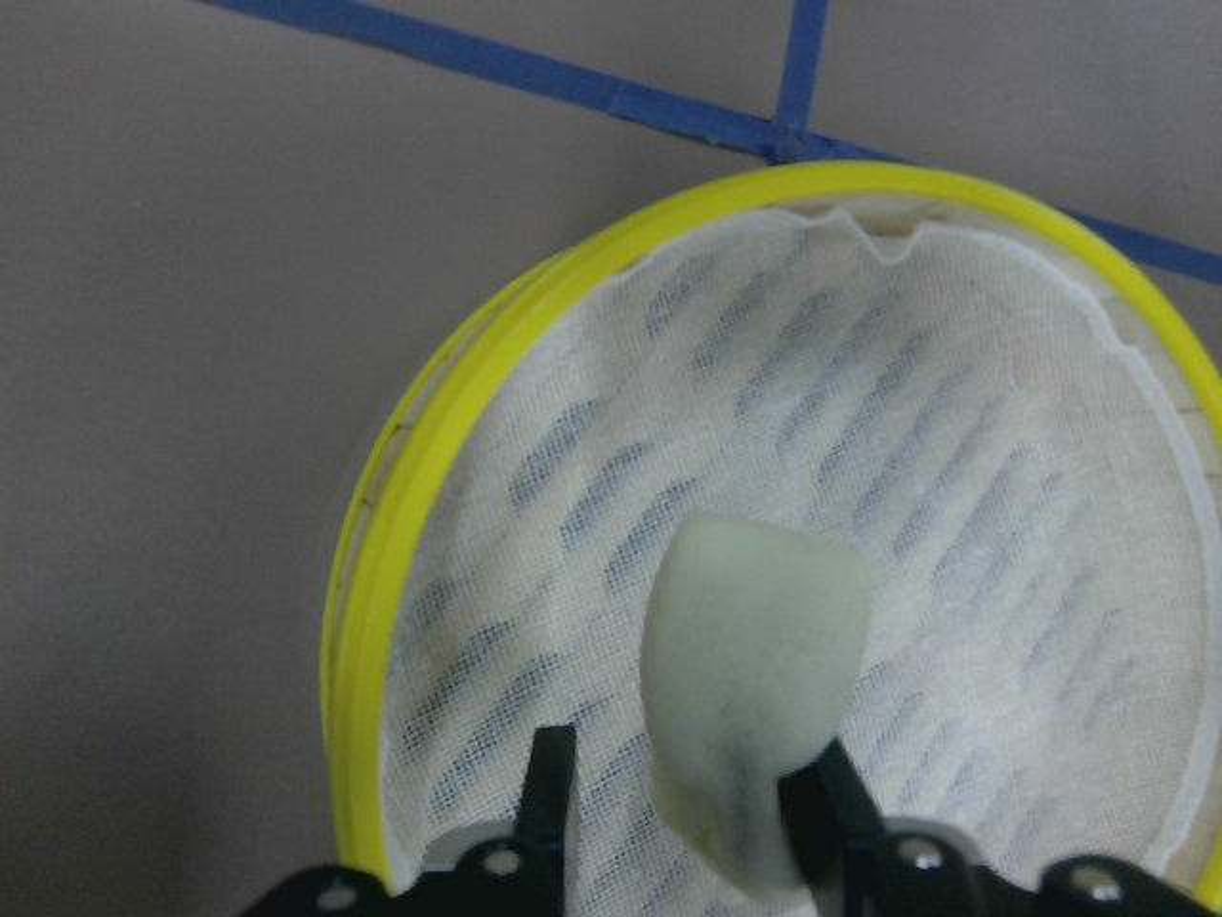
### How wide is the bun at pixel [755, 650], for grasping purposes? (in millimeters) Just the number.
35

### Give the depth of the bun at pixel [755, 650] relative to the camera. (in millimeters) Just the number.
154

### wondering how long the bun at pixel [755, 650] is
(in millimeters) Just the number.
60

